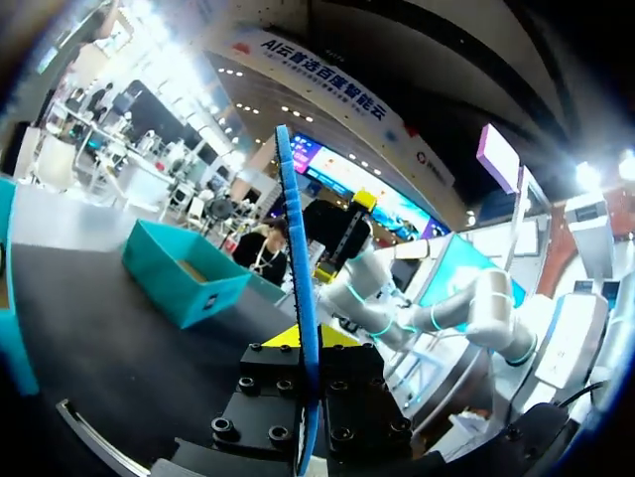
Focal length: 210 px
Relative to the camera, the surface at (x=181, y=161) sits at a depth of 458.3 centimeters.
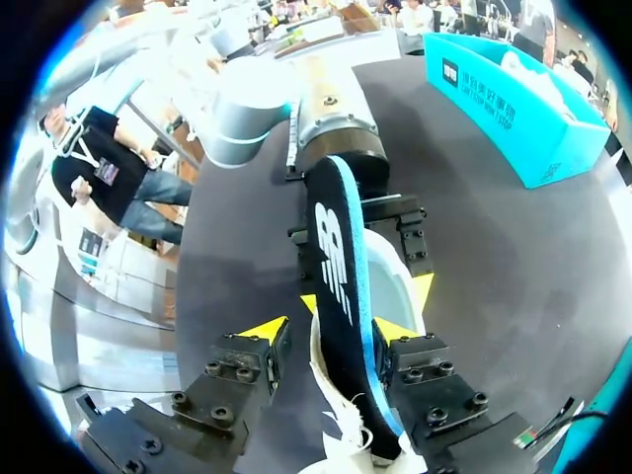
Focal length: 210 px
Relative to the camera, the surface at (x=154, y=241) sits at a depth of 167.2 centimeters.
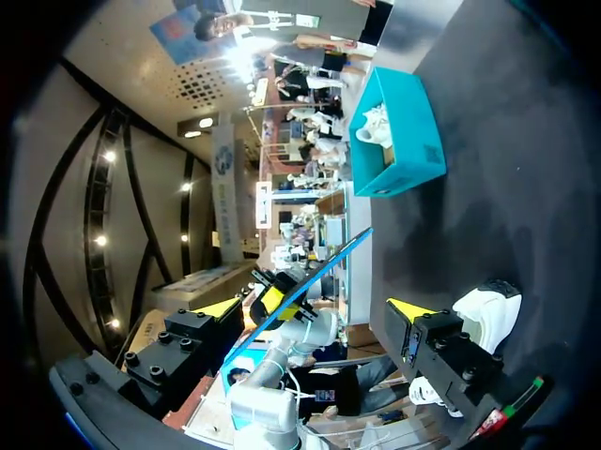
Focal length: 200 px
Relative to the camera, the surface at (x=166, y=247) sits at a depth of 473.7 centimeters.
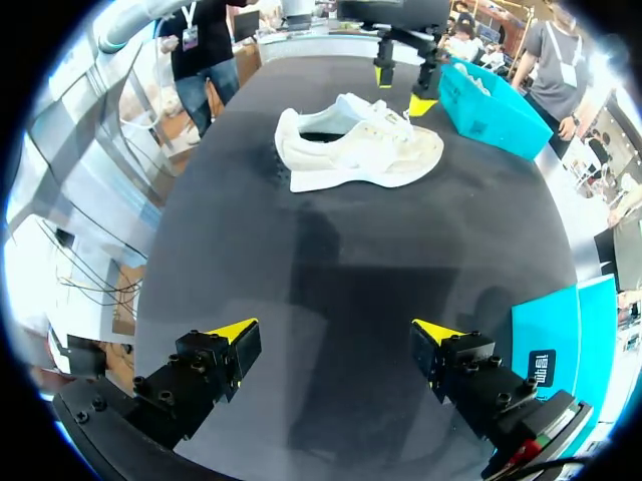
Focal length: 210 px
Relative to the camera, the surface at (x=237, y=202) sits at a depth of 32.0 centimeters.
